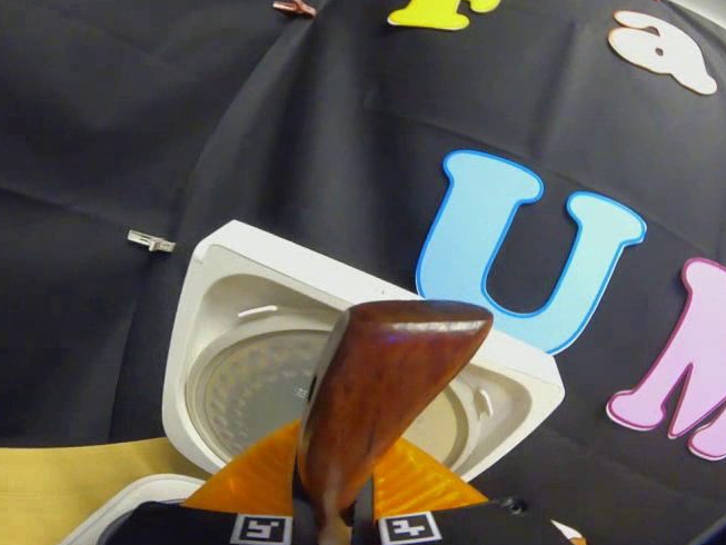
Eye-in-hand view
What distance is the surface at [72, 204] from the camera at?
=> 613 mm
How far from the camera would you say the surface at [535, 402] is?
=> 180 mm
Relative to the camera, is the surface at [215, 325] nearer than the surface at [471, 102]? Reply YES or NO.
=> YES
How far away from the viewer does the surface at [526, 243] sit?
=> 516 mm
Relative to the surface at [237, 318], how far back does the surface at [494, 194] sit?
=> 352 mm
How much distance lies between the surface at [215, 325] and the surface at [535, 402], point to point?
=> 193 mm
